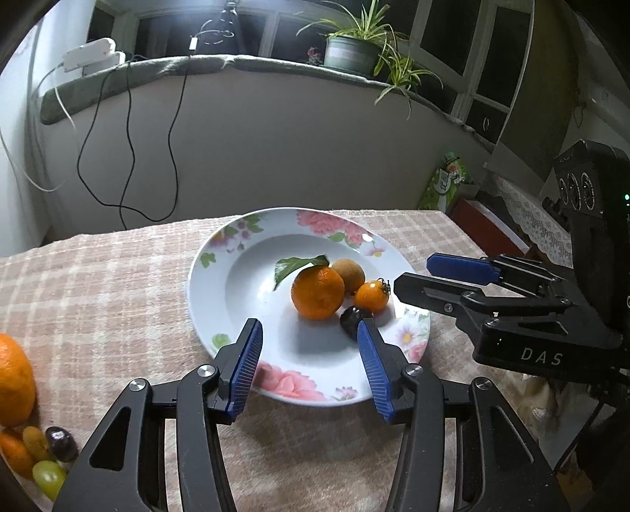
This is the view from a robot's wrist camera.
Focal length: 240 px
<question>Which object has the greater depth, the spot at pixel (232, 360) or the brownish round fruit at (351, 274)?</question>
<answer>the brownish round fruit at (351, 274)</answer>
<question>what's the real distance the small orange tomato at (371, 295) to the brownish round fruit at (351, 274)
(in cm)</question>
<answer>2.4 cm</answer>
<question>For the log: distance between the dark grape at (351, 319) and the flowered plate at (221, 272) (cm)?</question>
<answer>9.8 cm</answer>
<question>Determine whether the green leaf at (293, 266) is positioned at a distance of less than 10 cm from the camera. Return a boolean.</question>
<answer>false</answer>
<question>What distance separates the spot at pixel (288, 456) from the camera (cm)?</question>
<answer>10.4 cm</answer>
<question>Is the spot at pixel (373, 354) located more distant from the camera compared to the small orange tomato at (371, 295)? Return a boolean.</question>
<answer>false</answer>
